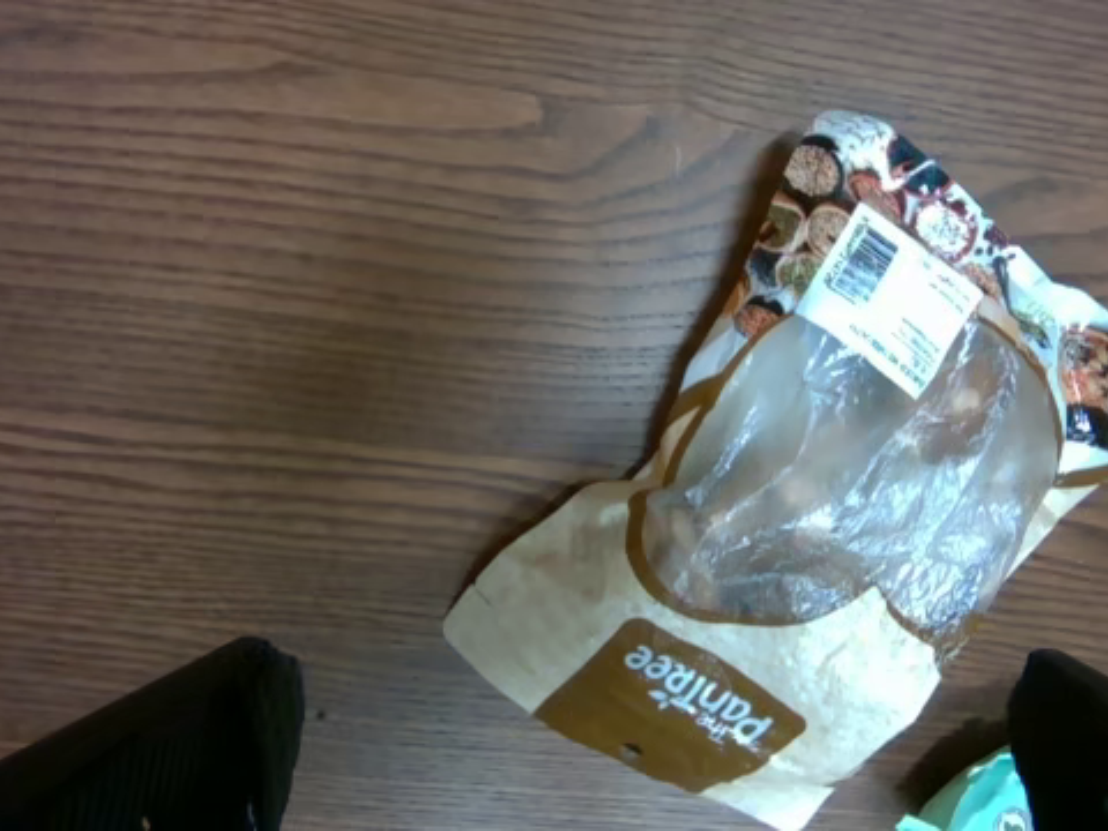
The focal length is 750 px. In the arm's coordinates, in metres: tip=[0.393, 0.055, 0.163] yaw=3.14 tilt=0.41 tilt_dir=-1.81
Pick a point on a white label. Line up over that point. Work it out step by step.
White label: at (889, 298)
Going straight down, the gripper lands at: (598, 489)
Gap right in the picture ≈ 0.082 m
Gap up in the picture ≈ 0.062 m
Picture right, in the arm's axes = (cos(yaw), sin(yaw)) = (cos(3.14), sin(3.14)) = (-1.000, 0.002)
Picture up, in the arm's axes = (-sin(yaw), cos(yaw)) = (-0.002, -1.000)
Move = gap right · picture right + gap up · picture up = 0.082 · (-1.000, 0.002) + 0.062 · (-0.002, -1.000) = (-0.082, -0.062) m
Target = tip + move = (0.393, 0.055) + (-0.082, -0.062) = (0.311, -0.007) m
Distance to move = √((-0.082)² + (-0.062)²) = 0.103 m
Lined up before moving (within 0.02 m)? 0.103 ≥ 0.02, so no
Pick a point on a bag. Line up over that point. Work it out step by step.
Bag: at (721, 619)
Going straight down, the gripper lands at: (598, 489)
Gap right in the picture ≈ 0.035 m
Gap up in the picture ≈ -0.033 m
Picture right, in the arm's axes = (cos(yaw), sin(yaw)) = (cos(3.14), sin(3.14)) = (-1.000, 0.002)
Picture up, in the arm's axes = (-sin(yaw), cos(yaw)) = (-0.002, -1.000)
Move = gap right · picture right + gap up · picture up = 0.035 · (-1.000, 0.002) + (-0.033) · (-0.002, -1.000) = (-0.035, 0.033) m
Target = tip + move = (0.393, 0.055) + (-0.035, 0.033) = (0.358, 0.088) m
Distance to move = √((-0.035)² + 0.033²) = 0.048 m
Lined up before moving (within 0.02 m)? 0.048 ≥ 0.02, so no
